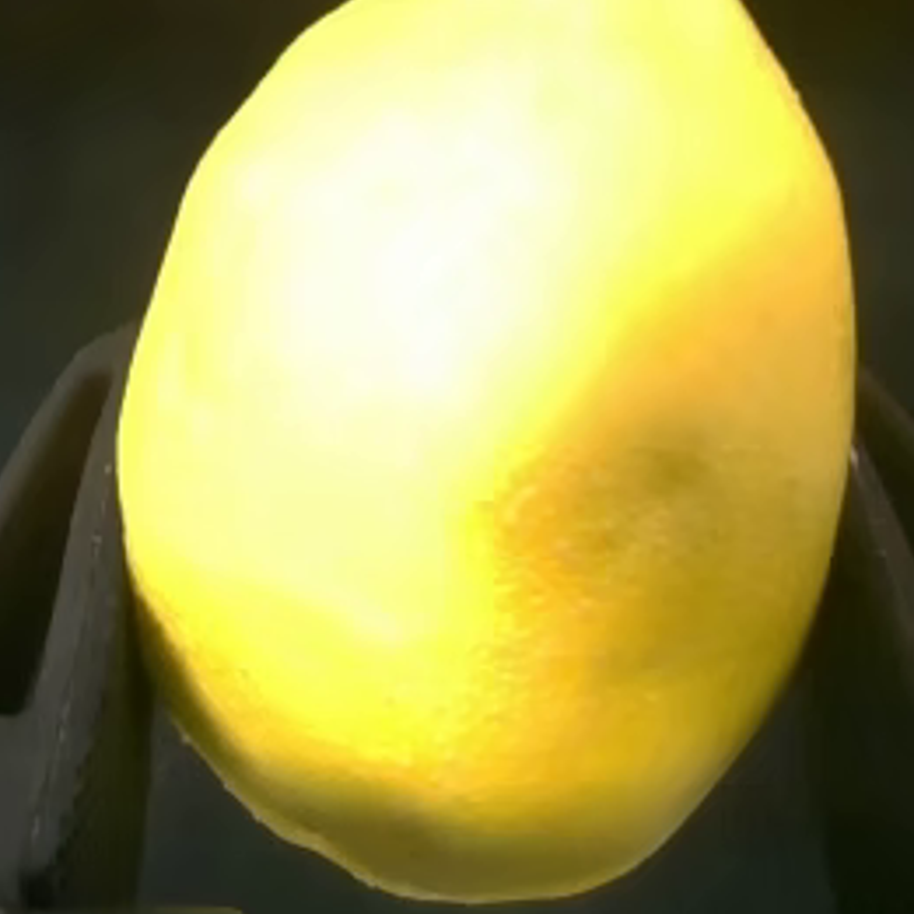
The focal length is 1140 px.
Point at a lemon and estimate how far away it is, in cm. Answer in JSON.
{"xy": [485, 404], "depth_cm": 8.0}
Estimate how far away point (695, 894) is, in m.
0.242
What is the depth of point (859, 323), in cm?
21.0
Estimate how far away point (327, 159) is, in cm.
9.0
